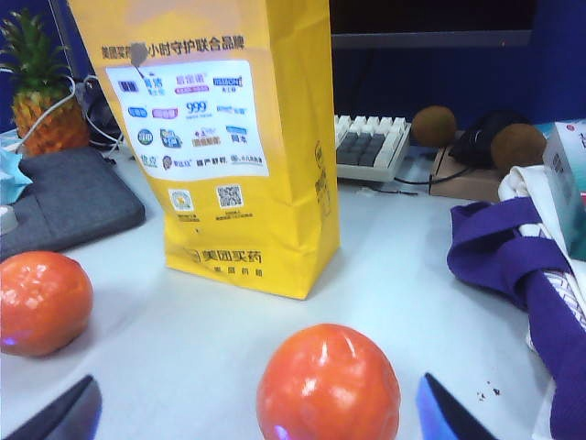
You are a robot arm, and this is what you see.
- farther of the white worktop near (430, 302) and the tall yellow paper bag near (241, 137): The white worktop.
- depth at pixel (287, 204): 0.32 m.
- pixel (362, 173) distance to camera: 0.51 m.
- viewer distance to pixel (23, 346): 0.29 m.
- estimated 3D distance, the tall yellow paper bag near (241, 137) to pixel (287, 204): 0.06 m.
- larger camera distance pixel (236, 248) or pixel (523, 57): Pixel (523, 57).
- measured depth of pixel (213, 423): 0.26 m.
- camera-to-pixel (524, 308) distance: 0.33 m.
